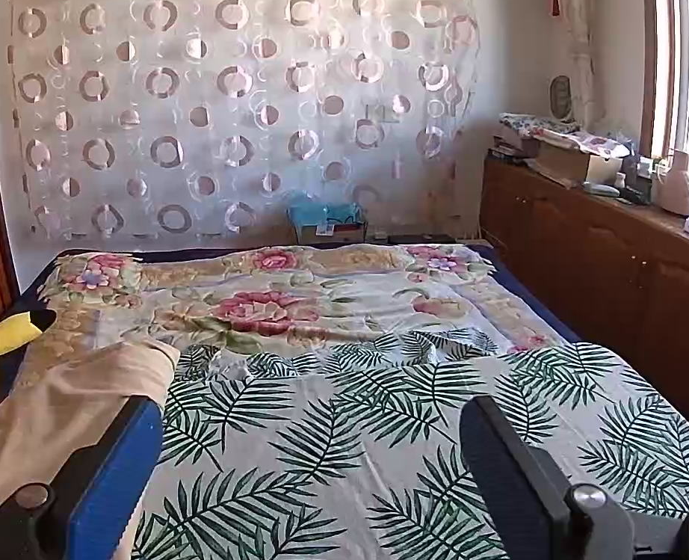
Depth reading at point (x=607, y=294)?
It's about 5.1 feet away.

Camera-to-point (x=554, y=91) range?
It's roughly 7.2 feet from the lens.

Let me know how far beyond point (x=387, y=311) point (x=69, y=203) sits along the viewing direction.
About 2.2 feet further away.

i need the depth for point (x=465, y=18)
I'd say 6.5 feet.

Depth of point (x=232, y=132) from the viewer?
Approximately 6.4 feet.

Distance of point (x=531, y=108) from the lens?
It's about 7.4 feet away.

